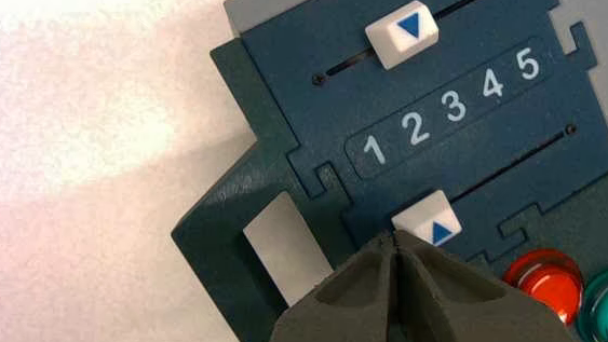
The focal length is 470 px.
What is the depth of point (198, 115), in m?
0.221
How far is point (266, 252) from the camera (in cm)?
23.5
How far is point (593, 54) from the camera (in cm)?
16.5
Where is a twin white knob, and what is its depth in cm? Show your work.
Location: (402, 33)
Opposite edges: (374, 50), (433, 17)
Apparent span = sqrt((433 - 374)^2 + (50 - 17)^2) = 68 px
Actual span ≈ 1.9 cm
Depth = focal length * actual span / apparent span = 470 * 1.9 / 68 = 13.1 cm
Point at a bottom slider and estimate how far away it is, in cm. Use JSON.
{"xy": [429, 218], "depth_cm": 15.1}
